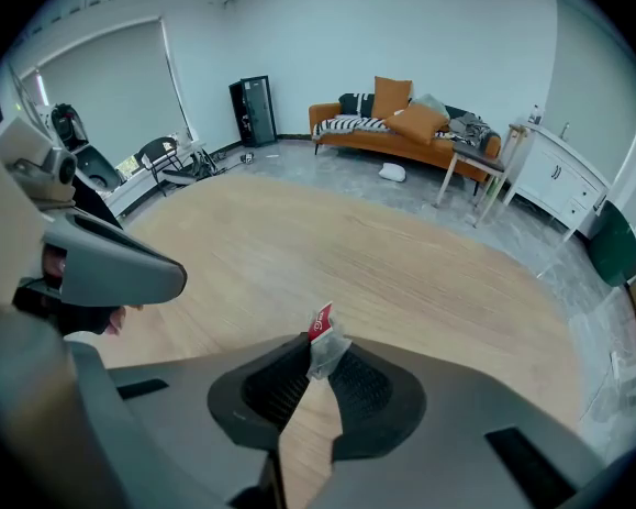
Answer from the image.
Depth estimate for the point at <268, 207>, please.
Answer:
28.5 cm
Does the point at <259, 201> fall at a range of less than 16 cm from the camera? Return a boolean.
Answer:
False
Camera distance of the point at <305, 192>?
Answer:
30.4 cm
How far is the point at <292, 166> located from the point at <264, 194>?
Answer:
143.9 cm
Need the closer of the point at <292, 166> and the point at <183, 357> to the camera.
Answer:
The point at <183, 357>
